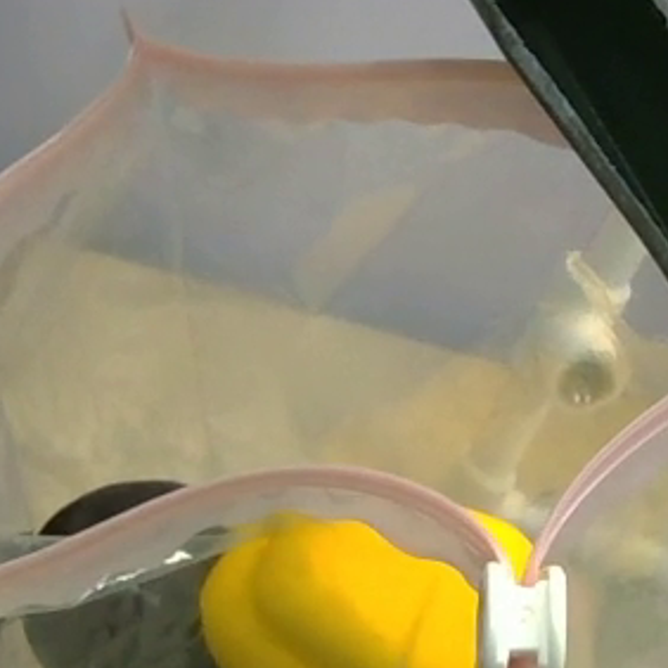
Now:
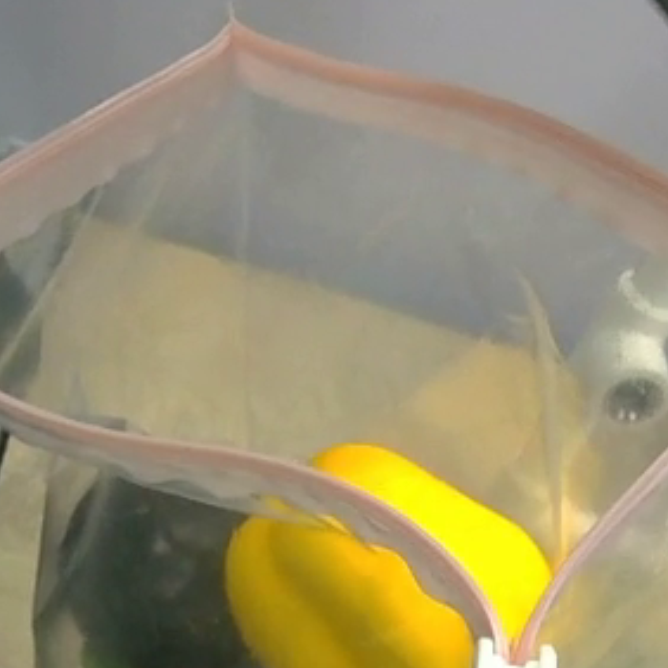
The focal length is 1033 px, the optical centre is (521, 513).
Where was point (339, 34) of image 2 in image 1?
[261, 34]
